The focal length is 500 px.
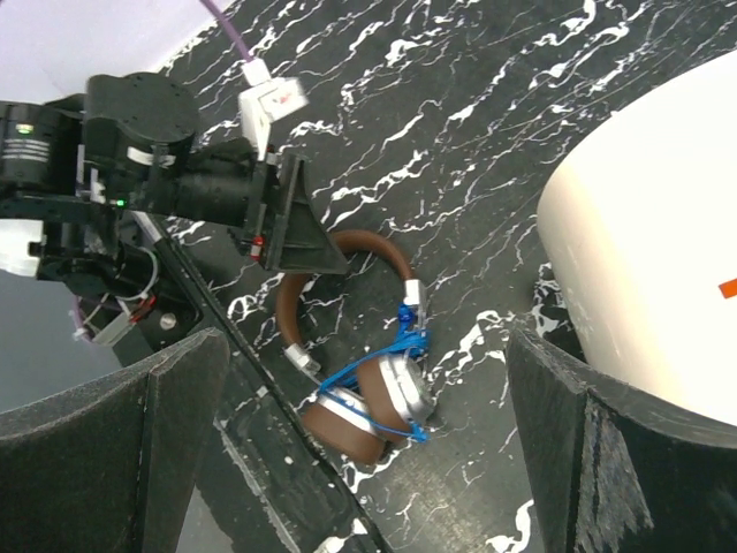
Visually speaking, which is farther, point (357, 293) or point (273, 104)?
point (357, 293)

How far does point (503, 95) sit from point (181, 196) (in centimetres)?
35.4

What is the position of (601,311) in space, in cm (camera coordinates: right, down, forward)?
(13.0, 2.0, 27.2)

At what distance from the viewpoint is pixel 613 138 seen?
258mm

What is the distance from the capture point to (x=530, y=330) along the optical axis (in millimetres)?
461

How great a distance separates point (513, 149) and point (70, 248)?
1.438 feet

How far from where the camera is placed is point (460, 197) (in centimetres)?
52.1

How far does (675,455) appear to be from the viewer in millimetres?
62

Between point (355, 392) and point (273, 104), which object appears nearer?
point (273, 104)

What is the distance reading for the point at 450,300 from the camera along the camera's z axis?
492 mm

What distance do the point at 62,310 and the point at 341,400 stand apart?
42.2cm

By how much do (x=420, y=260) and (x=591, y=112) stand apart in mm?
234

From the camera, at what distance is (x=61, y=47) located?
0.676 m

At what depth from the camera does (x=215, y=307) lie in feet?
1.866

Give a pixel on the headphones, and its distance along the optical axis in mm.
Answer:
[344,436], 413 mm

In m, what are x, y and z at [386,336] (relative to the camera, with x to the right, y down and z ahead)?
(0.018, 0.061, 0.501)

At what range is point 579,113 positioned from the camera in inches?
20.00

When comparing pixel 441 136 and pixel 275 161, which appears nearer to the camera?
pixel 275 161
